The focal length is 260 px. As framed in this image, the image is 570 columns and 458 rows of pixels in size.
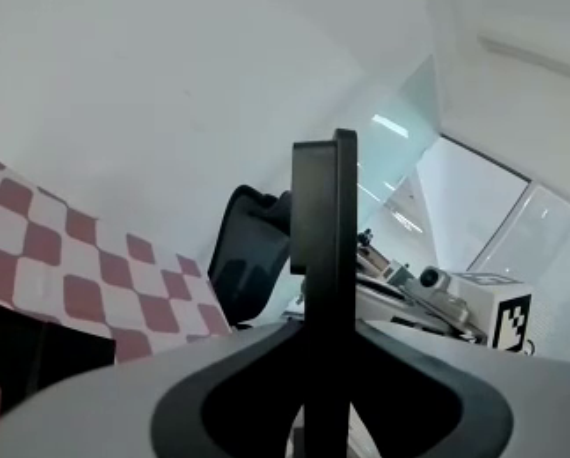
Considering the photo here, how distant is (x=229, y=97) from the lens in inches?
40.48

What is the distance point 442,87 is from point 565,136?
3.380 ft

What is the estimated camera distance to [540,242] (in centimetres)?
129.3

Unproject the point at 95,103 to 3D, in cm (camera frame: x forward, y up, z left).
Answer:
(79.5, 42.1, 68.8)

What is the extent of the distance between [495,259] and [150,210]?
6.729 feet

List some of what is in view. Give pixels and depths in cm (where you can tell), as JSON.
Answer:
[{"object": "black block", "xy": [44, 356]}, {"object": "handset", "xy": [324, 268], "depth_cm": 9.7}]

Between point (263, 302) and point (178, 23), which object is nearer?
point (178, 23)

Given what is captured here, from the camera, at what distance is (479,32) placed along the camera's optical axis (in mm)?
1601

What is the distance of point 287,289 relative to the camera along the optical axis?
2.24 m

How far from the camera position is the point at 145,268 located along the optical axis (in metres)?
0.54

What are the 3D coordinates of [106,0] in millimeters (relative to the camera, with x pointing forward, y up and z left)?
(601, 699, 609)

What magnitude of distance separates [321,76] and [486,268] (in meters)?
1.60

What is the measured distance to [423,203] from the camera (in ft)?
9.09

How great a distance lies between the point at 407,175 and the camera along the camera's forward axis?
2.02m

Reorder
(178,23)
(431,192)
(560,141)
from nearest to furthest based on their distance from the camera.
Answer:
(178,23) < (560,141) < (431,192)

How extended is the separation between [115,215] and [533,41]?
312.0 centimetres

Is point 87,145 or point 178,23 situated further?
point 87,145

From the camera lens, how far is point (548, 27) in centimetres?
108.0
